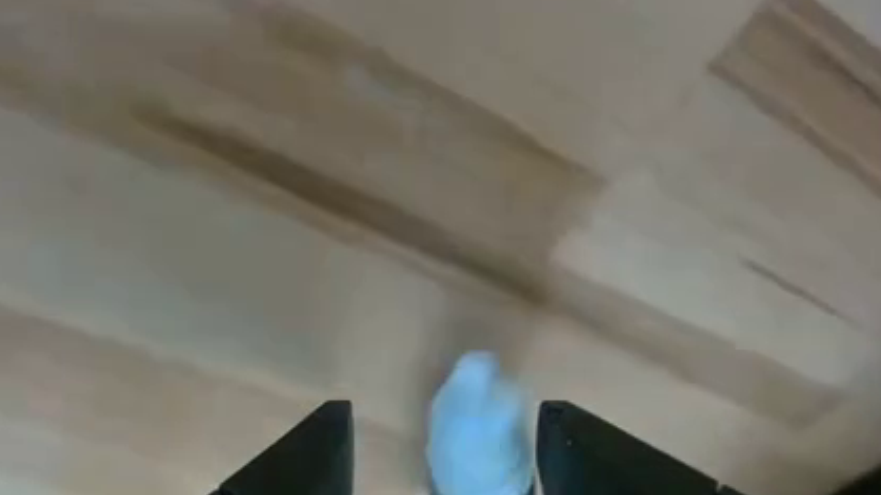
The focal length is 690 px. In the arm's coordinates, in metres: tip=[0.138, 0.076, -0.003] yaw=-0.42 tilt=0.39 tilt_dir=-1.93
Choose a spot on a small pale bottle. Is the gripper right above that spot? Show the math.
Small pale bottle: at (477, 470)
Spot straight below the gripper: (457, 405)
Offset right in the image ≈ 0.004 m
Offset up in the image ≈ -0.010 m
Image right, in the arm's axes = (cos(yaw), sin(yaw)) = (cos(-0.42), sin(-0.42)) = (0.913, -0.408)
Image up, in the arm's axes = (-sin(yaw), cos(yaw)) = (0.408, 0.913)
Move = offset right · image right + offset up · image up = 0.004 · (0.913, -0.408) + (-0.010) · (0.408, 0.913) = (0.000, -0.011) m
New position = tip + move = (0.138, 0.076) + (0.000, -0.011) = (0.138, 0.065) m
Length of the move = √(0.000² + (-0.011)²) = 0.011 m
Lined up (within 0.02 m)? 0.011 < 0.02, so yes
